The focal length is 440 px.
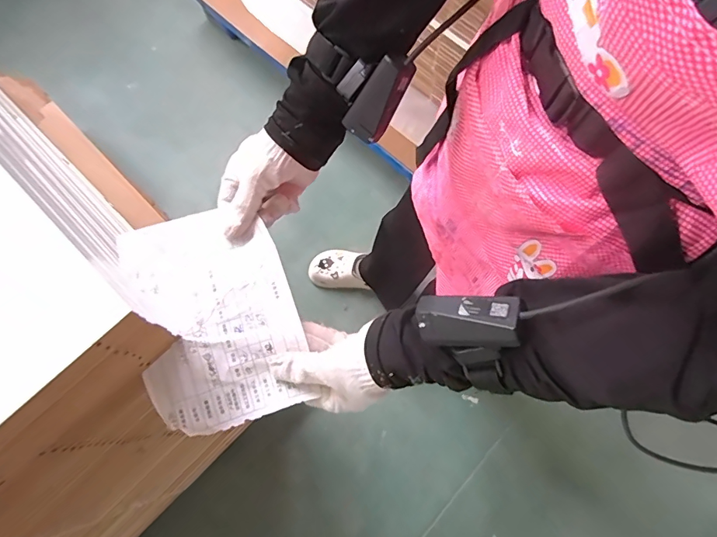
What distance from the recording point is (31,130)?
2.761 feet

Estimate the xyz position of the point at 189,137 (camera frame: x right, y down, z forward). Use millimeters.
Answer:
(-566, -440, 1475)

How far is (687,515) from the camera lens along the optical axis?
3.285 ft

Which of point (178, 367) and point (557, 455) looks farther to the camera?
point (557, 455)

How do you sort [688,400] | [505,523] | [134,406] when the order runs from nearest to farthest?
[688,400], [134,406], [505,523]

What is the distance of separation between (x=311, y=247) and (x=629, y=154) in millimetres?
994

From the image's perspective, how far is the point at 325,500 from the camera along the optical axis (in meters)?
1.03

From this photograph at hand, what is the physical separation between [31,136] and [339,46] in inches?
30.16

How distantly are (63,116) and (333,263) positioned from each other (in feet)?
3.15

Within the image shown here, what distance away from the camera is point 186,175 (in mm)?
1418

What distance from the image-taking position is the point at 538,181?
1.092 ft

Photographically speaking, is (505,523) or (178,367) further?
(505,523)

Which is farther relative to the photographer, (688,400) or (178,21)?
(178,21)

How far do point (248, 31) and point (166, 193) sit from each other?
2.114 feet

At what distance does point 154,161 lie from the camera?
1.40m

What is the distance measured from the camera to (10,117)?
781 millimetres

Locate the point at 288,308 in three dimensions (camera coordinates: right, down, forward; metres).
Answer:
(-0.067, 0.038, 0.419)

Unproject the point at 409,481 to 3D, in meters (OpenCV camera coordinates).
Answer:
(0.119, 0.496, 1.021)

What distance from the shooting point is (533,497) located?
104.3cm

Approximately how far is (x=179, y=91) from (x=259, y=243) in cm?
135.2

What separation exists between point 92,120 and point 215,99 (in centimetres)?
39.4

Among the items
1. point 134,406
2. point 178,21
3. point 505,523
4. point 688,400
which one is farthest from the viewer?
point 178,21

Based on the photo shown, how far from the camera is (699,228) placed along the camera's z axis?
292 millimetres
